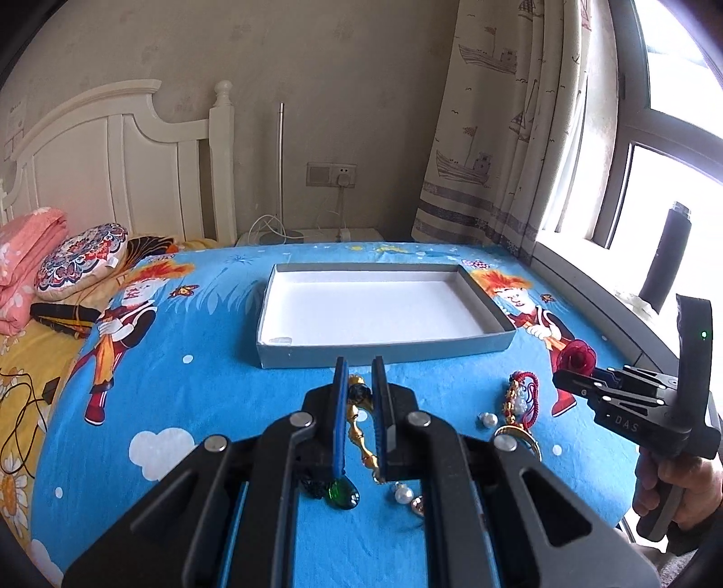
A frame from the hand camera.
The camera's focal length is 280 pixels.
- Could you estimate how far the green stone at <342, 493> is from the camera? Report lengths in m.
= 0.165
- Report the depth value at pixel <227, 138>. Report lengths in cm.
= 71.6
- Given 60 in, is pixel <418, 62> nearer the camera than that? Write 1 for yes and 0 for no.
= 1
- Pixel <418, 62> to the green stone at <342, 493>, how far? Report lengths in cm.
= 118.7
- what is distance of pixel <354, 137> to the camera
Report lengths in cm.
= 87.7
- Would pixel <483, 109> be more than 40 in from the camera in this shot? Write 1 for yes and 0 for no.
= 0
